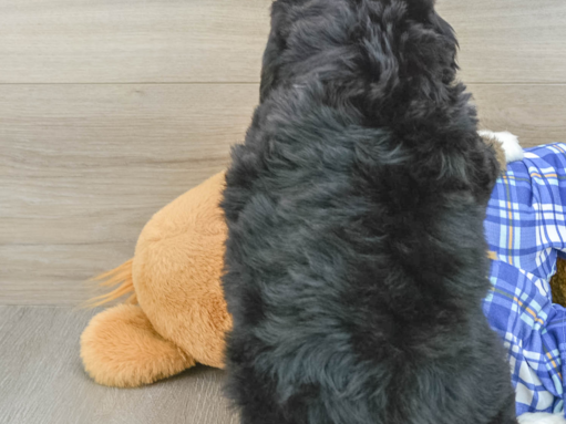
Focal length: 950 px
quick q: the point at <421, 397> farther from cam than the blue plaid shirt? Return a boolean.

false

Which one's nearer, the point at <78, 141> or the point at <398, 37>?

the point at <398, 37>

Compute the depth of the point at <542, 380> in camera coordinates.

about 53 cm

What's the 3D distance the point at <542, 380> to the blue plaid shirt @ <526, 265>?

about 6 cm

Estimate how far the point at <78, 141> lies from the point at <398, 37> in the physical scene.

about 31 cm

